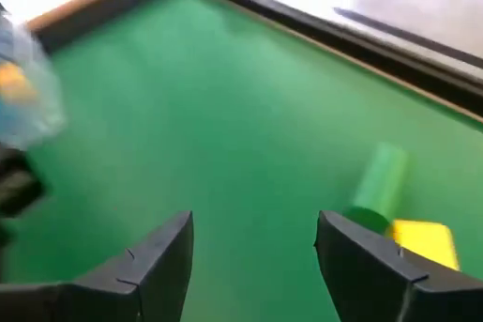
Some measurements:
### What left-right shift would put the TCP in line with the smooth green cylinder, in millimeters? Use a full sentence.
The lateral shift required before the jaws line up with the smooth green cylinder is 87 millimeters right.

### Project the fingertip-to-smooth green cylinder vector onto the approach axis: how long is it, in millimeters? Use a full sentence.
Projected onto the approach axis, the distance from the fingertips to the smooth green cylinder comes to 89 millimeters.

